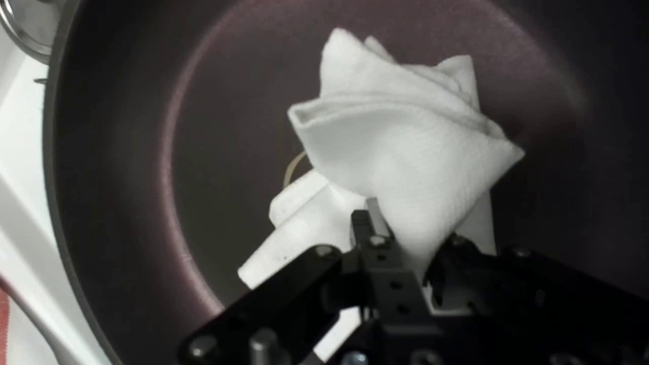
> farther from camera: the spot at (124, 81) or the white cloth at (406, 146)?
The spot at (124, 81), by depth.
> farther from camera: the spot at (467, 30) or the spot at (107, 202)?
The spot at (107, 202), by depth.
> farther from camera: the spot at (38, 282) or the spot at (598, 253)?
The spot at (38, 282), by depth.
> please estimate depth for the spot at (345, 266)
Estimated at 0.120 meters.
